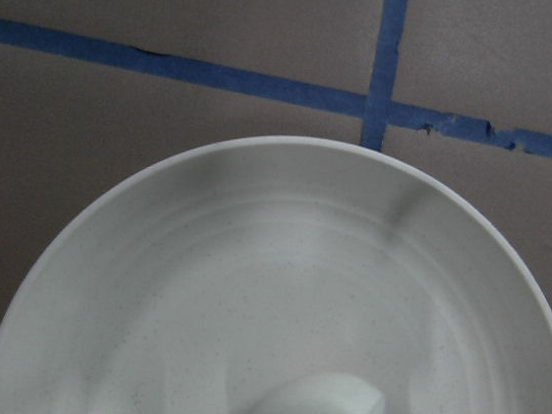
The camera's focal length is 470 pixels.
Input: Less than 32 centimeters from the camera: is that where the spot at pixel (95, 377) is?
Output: Yes.
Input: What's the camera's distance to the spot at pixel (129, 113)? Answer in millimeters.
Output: Approximately 193 millimeters.
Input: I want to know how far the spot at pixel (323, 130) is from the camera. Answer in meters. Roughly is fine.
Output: Approximately 0.19 meters.
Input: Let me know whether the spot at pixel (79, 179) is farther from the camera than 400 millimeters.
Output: No.
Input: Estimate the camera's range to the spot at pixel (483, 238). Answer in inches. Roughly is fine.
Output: Approximately 7 inches.
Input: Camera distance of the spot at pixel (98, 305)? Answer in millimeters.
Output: Approximately 175 millimeters.
